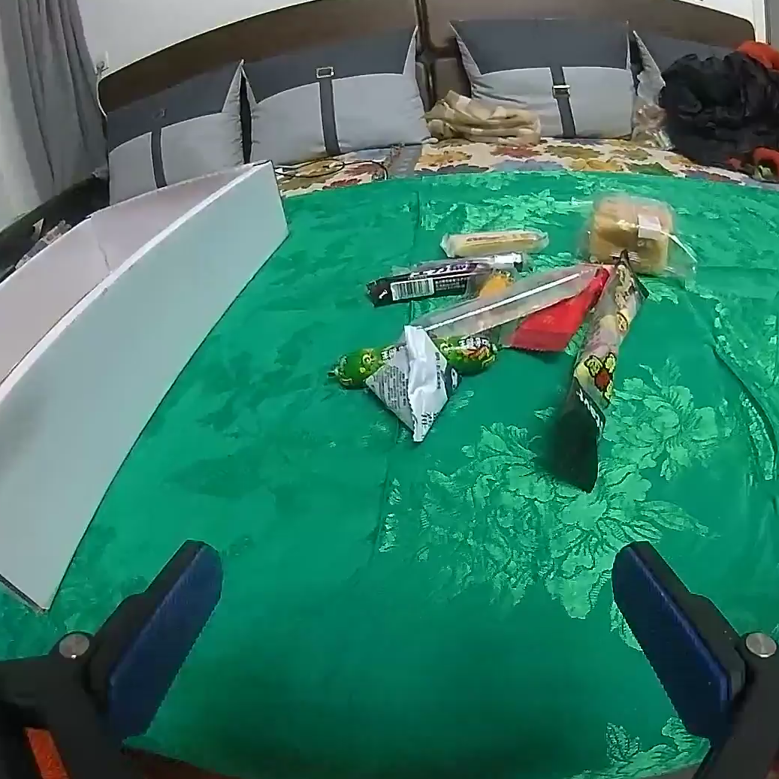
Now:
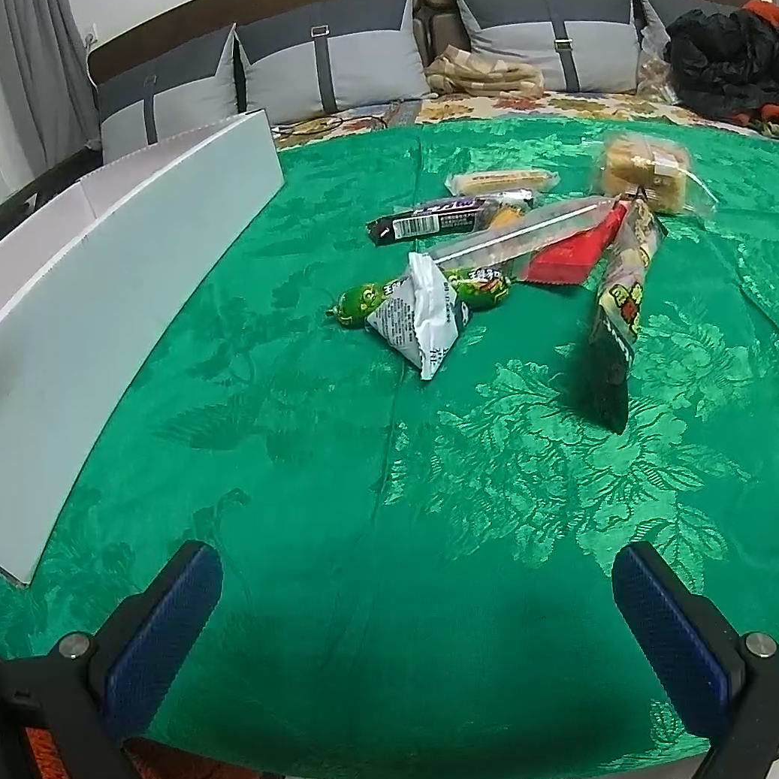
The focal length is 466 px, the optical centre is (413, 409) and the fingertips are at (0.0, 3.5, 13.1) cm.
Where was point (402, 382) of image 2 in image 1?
[397, 442]
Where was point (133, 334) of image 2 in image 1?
[147, 380]
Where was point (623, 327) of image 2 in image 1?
[595, 395]
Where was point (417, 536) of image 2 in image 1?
[407, 580]
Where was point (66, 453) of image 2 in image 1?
[84, 491]
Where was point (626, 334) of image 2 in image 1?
[599, 401]
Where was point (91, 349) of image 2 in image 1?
[108, 397]
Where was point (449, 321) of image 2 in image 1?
[439, 387]
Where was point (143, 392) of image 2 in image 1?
[155, 439]
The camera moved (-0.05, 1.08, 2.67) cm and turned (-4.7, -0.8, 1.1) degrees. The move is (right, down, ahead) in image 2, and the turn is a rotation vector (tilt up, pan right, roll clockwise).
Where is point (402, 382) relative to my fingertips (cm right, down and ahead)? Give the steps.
In image 1: (397, 442)
Lens distortion: small
Corrected for the turn = (397, 442) rotated by (4.7, 0.8, -1.1) degrees = (404, 404)
Shift in y = 404 - 382 = 22 px
Pixels from centre = 404 - 409 = -5 px
Depth = (focal length × move down - pixels from centre × move ahead) / shift = (466 × 1.08 - (-5) × 2.67) / 22 = (503.28 - (-13.35)) / 22 = 516.63 / 22 = 23.5 cm
Right of the camera = (x - centre x) × depth / focal length = (402 - 413) × 23.5 / 466 = -0.6 cm
Down from the camera = (y - centre y) × depth / focal length = (382 - 409) × 23.5 / 466 = -1.4 cm
Offset = (right, down, depth) - fingertips = (-0.6, -1.4, 23.5) - (0.0, 3.5, 13.1) = (-0.6, -4.9, 10.4) cm
Is that point where the fingertips would close? no
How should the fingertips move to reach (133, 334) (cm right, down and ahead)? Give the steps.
In image 1: (147, 380)
Lens distortion: too large to triangulate
Estimated depth ≈ 27.1 cm
Right of the camera ≈ -18.9 cm
Down from the camera ≈ -5.0 cm
Offset = (right, down, depth) - fingertips = (-18.9, -5.0, 27.1) - (0.0, 3.5, 13.1) = (-18.9, -8.5, 14.0) cm
Is that point where the fingertips would close? no
